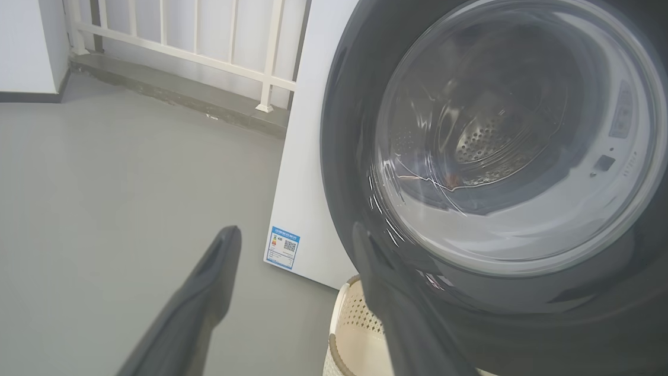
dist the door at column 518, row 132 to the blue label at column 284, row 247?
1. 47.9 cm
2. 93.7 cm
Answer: 1.
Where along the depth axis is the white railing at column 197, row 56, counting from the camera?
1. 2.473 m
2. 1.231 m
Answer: 2.
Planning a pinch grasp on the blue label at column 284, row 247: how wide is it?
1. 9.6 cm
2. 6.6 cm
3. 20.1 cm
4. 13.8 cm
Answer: 2.
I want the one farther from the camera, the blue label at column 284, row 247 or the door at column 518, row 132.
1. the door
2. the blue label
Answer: 2.
